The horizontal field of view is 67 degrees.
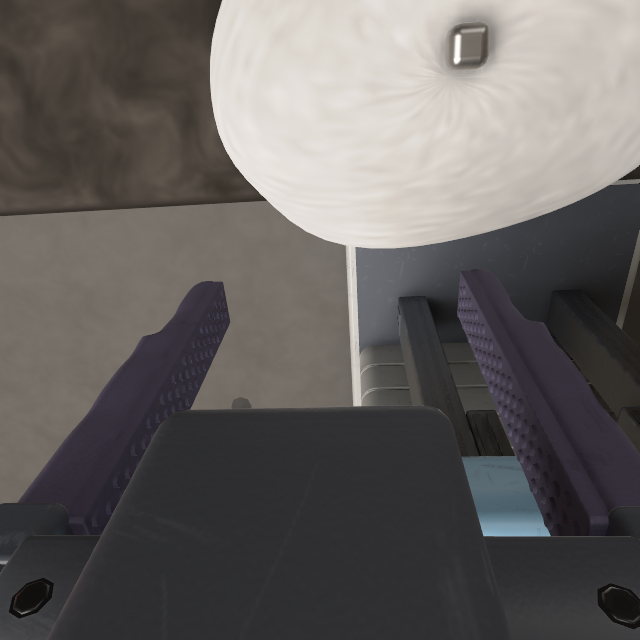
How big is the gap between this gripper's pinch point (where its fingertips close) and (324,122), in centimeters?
23.2

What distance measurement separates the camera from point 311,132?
1.176ft

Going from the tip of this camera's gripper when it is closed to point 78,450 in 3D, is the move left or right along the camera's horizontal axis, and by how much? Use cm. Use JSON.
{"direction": "left", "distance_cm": 5.5}

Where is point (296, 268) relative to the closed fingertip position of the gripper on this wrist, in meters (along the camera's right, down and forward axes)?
(-0.065, -0.120, 1.016)

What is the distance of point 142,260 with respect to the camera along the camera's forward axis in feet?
3.92

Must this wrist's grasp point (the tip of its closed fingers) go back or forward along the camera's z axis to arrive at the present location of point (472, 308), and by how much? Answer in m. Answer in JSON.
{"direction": "back", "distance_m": 0.023}

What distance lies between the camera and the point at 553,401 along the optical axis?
9.7 centimetres

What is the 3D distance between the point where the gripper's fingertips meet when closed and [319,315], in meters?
1.07

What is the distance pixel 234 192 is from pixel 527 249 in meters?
0.69

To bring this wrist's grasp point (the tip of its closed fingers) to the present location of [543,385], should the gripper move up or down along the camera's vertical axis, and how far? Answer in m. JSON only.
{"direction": "down", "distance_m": 0.022}

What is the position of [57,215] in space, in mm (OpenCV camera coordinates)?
(-632, -252, 1151)

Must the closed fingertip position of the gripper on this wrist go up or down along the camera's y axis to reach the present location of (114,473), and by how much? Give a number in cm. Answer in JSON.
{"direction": "down", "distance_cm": 3.7}

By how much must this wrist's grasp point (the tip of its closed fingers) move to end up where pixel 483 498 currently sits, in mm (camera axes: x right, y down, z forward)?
(70, 92, 56)

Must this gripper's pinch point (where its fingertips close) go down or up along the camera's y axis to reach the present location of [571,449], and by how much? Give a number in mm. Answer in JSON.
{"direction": "down", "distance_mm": 31}

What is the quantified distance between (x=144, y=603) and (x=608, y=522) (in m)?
0.07

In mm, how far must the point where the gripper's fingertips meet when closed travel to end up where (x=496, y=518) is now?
130

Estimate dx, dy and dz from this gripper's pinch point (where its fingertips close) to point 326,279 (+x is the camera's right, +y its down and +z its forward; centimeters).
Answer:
(0.9, -9.3, 102.6)

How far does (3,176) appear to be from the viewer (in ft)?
1.33

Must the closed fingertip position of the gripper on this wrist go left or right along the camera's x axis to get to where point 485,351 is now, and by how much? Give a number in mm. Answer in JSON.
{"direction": "right", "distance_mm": 38}

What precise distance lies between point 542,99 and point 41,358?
1411 millimetres
